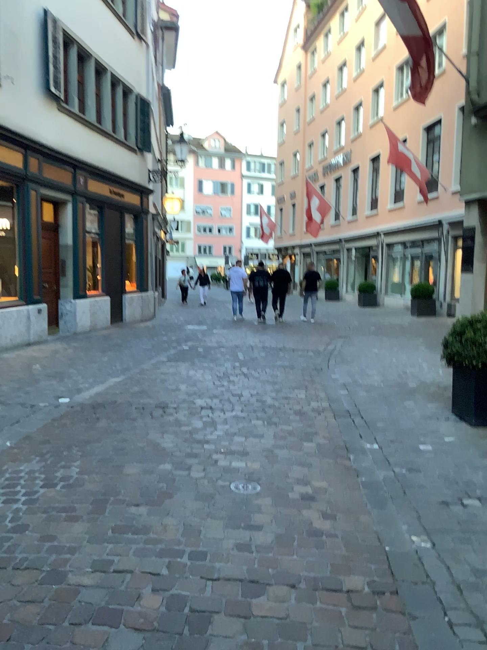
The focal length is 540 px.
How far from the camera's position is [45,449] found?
4016 mm

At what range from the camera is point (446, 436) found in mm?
4477

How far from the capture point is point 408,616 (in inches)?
82.9

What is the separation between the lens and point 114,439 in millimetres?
4223

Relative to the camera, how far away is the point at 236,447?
13.3 feet

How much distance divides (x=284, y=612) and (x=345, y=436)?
2492 millimetres

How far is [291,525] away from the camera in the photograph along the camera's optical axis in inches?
111

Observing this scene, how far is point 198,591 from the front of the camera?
7.15 feet

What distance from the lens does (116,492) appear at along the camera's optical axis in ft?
10.4

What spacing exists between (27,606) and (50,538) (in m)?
0.55

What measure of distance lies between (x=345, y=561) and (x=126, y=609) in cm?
101

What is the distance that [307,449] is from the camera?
4.09 metres

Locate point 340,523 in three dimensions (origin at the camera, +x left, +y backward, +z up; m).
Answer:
(-0.52, -2.87, -1.09)

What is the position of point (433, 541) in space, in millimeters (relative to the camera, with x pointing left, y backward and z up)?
(-976, -2758, -1136)

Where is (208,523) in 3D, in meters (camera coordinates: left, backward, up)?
(0.18, -2.80, -1.06)
